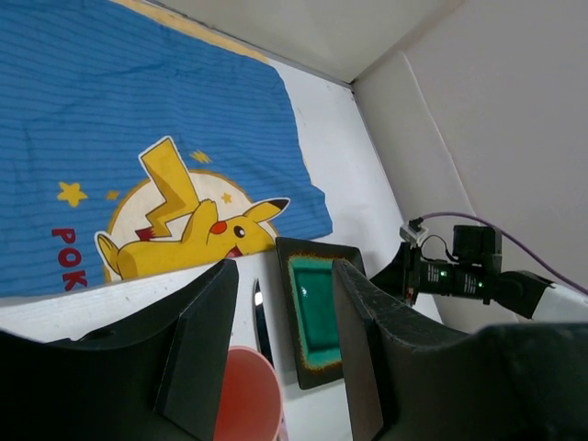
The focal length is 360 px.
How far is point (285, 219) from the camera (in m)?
0.58
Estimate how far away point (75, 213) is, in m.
0.36
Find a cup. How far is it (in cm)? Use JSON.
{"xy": [250, 408], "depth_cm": 31.6}
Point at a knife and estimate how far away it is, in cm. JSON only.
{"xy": [258, 298], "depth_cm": 48.6}
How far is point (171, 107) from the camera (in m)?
0.49
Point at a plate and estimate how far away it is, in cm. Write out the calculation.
Pixel: (305, 259)
Opposite edges: (317, 243), (339, 378)
Size in pixels = sqrt((339 - 317)^2 + (378 - 243)^2) = 137 px
True size: about 20.7 cm
Depth = focal length * true size / size in pixels = 360 * 20.7 / 137 = 54.4 cm
